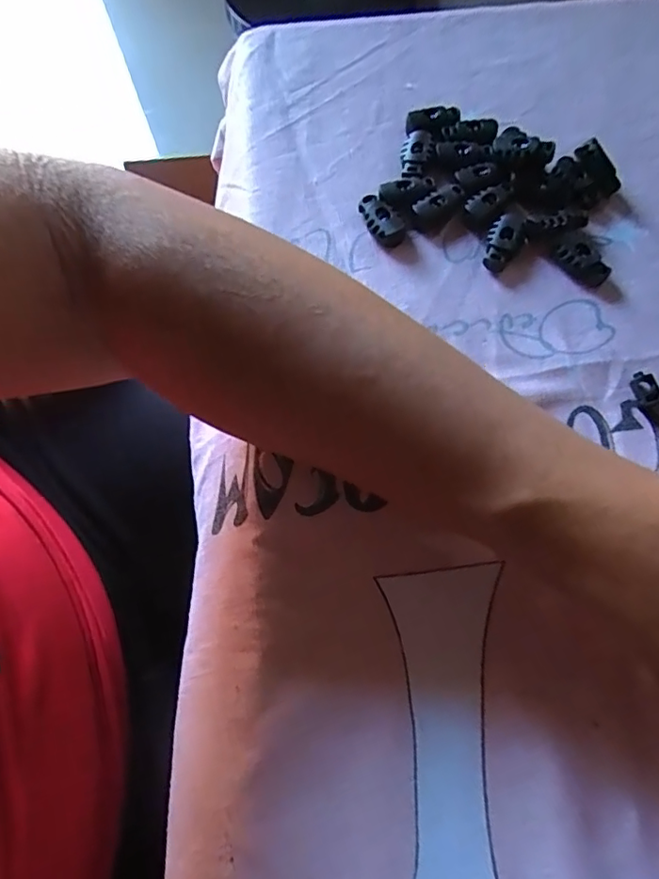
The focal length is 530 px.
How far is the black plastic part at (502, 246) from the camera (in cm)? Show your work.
Opposite edges: (523, 215), (484, 266)
Actual size ≈ 3.1 cm
Size in the image = √((523 - 484)² + (266 - 215)²) = 64 px
Distance = focal length · actual size / size in the image = 530 · 3.1 / 64 = 25.7 cm
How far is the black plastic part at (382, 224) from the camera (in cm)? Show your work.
Opposite edges: (360, 200), (402, 242)
Actual size ≈ 2.9 cm
Size in the image = √((402 - 360)² + (242 - 200)²) = 59 px
Distance = focal length · actual size / size in the image = 530 · 2.9 / 59 = 26.1 cm
